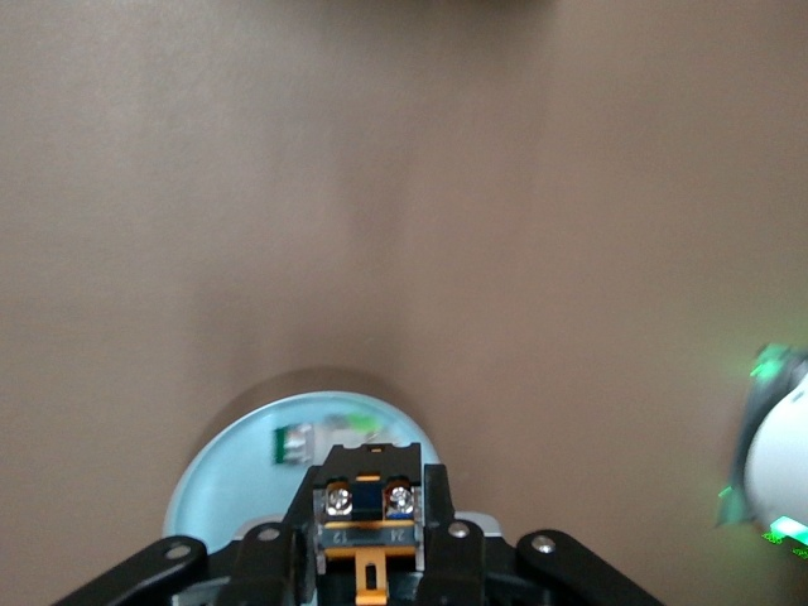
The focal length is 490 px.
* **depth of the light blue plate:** 323 mm.
